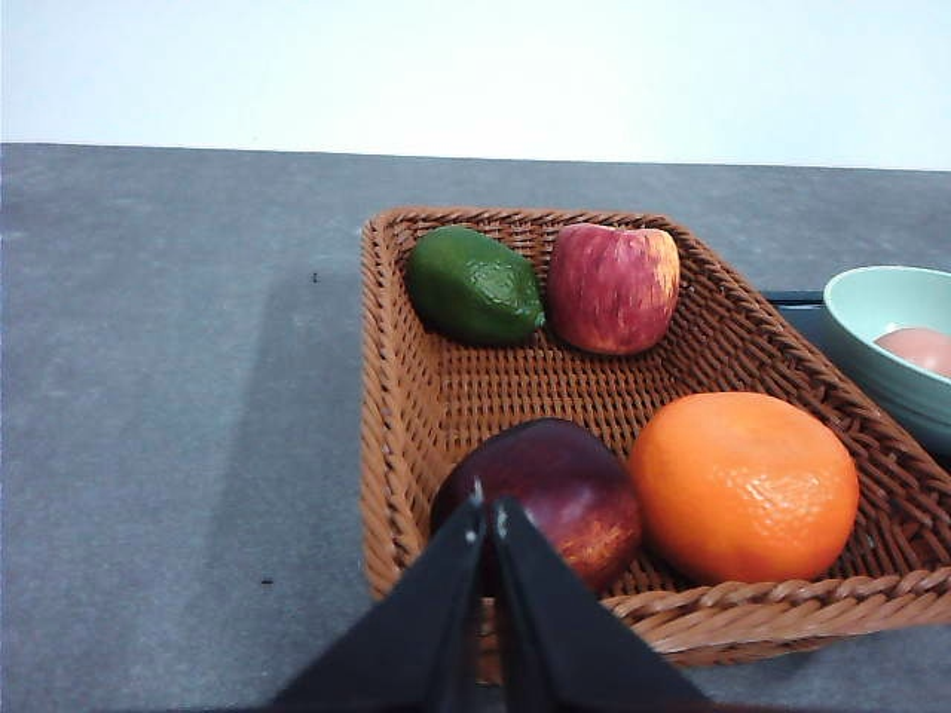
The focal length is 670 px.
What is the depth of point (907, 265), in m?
0.57
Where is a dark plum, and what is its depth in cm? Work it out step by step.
Position in the image: (544, 496)
Edge pixels: (459, 463), (643, 527)
Size in pixels = √((643 - 459)² + (527 - 463)²) = 195 px
Actual size ≈ 6.2 cm
Distance = focal length × actual size / size in pixels = 670 × 6.2 / 195 = 21.3 cm
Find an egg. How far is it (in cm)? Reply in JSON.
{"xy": [923, 348], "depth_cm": 38.8}
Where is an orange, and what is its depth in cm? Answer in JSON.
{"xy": [743, 484], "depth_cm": 21.6}
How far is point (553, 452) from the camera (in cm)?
21.4
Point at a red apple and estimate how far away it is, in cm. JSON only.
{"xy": [614, 287], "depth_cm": 33.8}
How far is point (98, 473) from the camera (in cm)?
28.9
